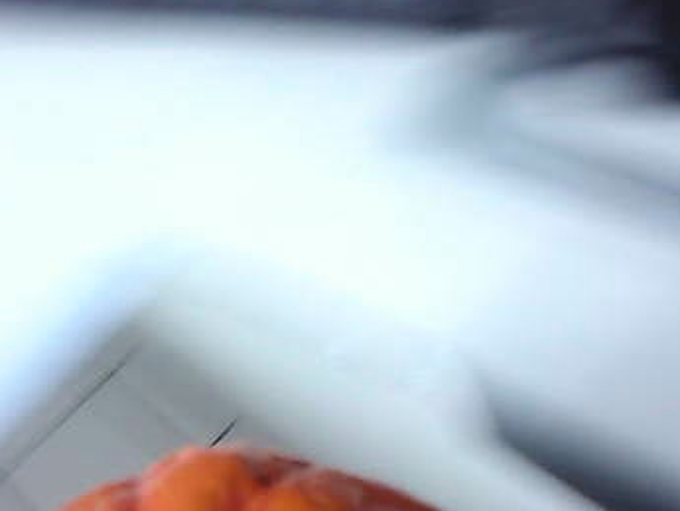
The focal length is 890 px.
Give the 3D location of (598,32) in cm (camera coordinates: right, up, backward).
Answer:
(7.9, 6.8, -27.3)

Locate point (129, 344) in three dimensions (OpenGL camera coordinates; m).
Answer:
(-0.066, -0.028, -0.279)

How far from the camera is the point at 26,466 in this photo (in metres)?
0.254

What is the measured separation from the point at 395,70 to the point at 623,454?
18.8cm

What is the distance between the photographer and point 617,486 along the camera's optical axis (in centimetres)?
19.4

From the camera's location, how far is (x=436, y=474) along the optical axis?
0.211 metres

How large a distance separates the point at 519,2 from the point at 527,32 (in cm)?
1.8

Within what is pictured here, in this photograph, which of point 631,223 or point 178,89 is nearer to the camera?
point 631,223

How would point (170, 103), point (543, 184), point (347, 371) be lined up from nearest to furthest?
1. point (347, 371)
2. point (543, 184)
3. point (170, 103)

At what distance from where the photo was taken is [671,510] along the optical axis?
18.6cm

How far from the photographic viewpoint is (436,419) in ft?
0.727

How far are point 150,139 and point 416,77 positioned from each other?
0.367 ft

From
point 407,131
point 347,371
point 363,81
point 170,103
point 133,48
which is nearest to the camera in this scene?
point 347,371

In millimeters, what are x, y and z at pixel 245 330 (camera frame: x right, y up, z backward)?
(-28, -22, -267)

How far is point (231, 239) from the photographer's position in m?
0.300

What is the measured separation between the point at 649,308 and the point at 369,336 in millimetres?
74

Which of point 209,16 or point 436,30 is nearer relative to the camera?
point 436,30

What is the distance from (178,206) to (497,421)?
0.157 meters

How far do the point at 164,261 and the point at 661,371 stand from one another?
0.543 feet

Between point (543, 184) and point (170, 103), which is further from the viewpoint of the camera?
point (170, 103)

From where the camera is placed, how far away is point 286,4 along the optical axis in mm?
352

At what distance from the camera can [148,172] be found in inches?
13.69

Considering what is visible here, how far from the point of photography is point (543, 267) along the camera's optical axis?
24.6 centimetres
